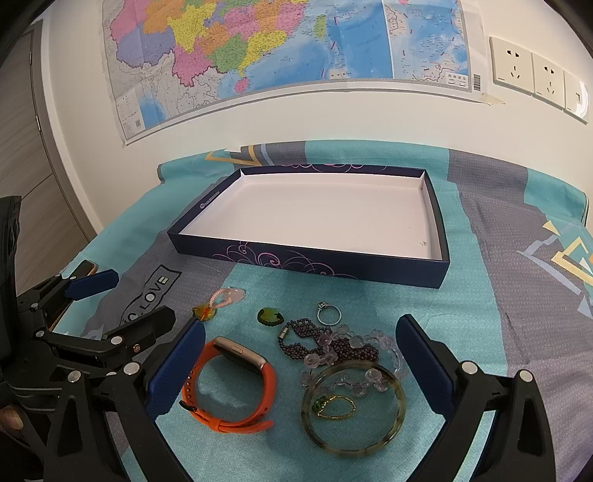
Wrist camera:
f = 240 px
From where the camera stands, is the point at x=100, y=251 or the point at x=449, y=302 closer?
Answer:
The point at x=449, y=302.
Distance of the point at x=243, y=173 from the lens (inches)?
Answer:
Around 15.3 inches.
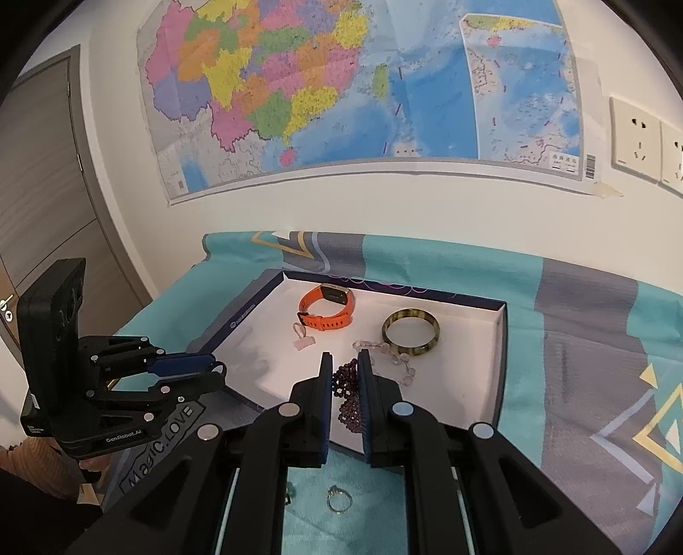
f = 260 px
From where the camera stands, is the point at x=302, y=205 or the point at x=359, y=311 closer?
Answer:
The point at x=359, y=311.
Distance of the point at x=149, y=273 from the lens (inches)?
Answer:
Around 45.6 inches.
